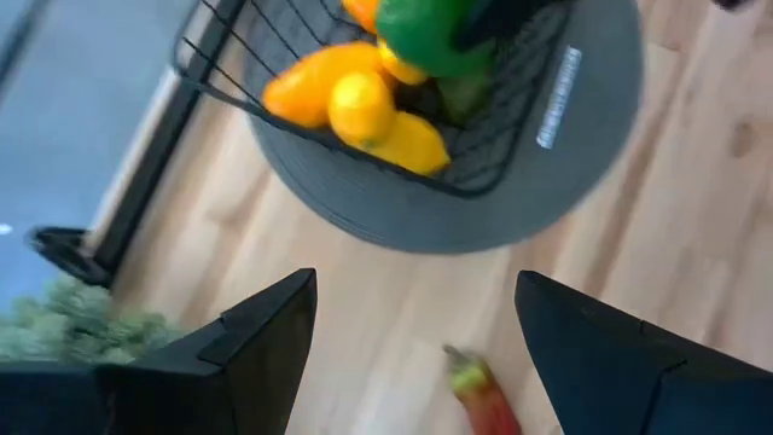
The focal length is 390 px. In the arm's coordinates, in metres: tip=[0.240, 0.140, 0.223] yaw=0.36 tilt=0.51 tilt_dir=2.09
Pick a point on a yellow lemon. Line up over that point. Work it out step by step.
Yellow lemon: pixel (406, 73)
Going straight down, the gripper lands at: (426, 284)
Offset right in the picture ≈ -0.012 m
Offset up in the picture ≈ 0.161 m
Picture right, in the arm's axes = (cos(yaw), sin(yaw)) = (cos(0.36), sin(0.36)) = (0.936, 0.352)
Picture up, in the arm's axes = (-sin(yaw), cos(yaw)) = (-0.352, 0.936)
Move = offset right × picture right + offset up × picture up = -0.012 × (0.936, 0.352) + 0.161 × (-0.352, 0.936) = (-0.068, 0.146) m
New position = tip + move = (0.240, 0.140) + (-0.068, 0.146) = (0.172, 0.286) m
Length of the move = √((-0.068)² + 0.146²) = 0.161 m
Already lined up (within 0.02 m)? 0.161 ≥ 0.02, so no
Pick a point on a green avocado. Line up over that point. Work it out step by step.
Green avocado: pixel (417, 23)
Going straight down, the gripper lands at: (426, 284)
Offset right in the picture ≈ -0.003 m
Offset up in the picture ≈ 0.165 m
Picture right, in the arm's axes = (cos(yaw), sin(yaw)) = (cos(0.36), sin(0.36)) = (0.936, 0.352)
Picture up, in the arm's axes = (-sin(yaw), cos(yaw)) = (-0.352, 0.936)
Move = offset right × picture right + offset up × picture up = -0.003 × (0.936, 0.352) + 0.165 × (-0.352, 0.936) = (-0.061, 0.153) m
New position = tip + move = (0.240, 0.140) + (-0.061, 0.153) = (0.179, 0.293) m
Length of the move = √((-0.061)² + 0.153²) = 0.165 m
Already lined up (within 0.02 m)? 0.165 ≥ 0.02, so no
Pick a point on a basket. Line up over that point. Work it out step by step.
Basket: pixel (274, 30)
Going straight down, the gripper lands at: (426, 284)
Offset right in the picture ≈ -0.139 m
Offset up in the picture ≈ 0.238 m
Picture right, in the arm's axes = (cos(yaw), sin(yaw)) = (cos(0.36), sin(0.36)) = (0.936, 0.352)
Picture up, in the arm's axes = (-sin(yaw), cos(yaw)) = (-0.352, 0.936)
Move = offset right × picture right + offset up × picture up = -0.139 × (0.936, 0.352) + 0.238 × (-0.352, 0.936) = (-0.214, 0.174) m
New position = tip + move = (0.240, 0.140) + (-0.214, 0.174) = (0.026, 0.314) m
Length of the move = √((-0.214)² + 0.174²) = 0.276 m
Already lined up (within 0.02 m)? 0.276 ≥ 0.02, so no
